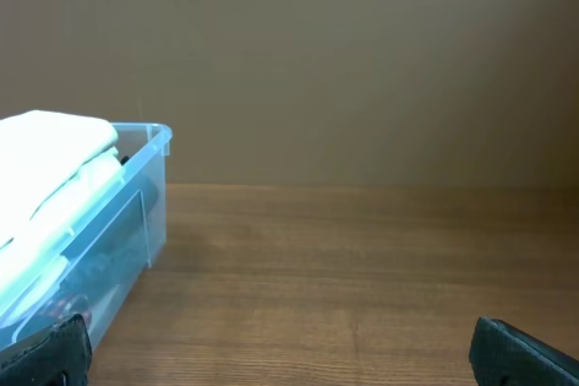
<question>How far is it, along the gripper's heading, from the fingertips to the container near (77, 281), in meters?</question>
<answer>0.161 meters</answer>
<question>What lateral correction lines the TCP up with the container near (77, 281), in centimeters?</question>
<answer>Left 15.6 centimeters</answer>
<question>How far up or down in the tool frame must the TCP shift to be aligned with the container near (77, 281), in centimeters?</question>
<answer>Down 10.9 centimeters</answer>
